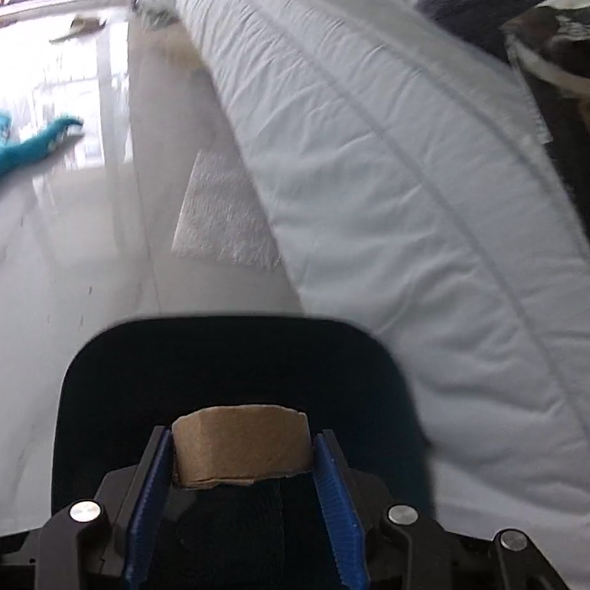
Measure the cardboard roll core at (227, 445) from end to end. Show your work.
Physical span ≈ 3.8 cm
Edges: (175, 450), (311, 439)
Span in the image = √((311 − 175)² + (450 − 439)²) = 136 px
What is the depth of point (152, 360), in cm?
24.9
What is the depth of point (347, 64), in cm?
26.7
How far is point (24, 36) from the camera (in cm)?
101.6
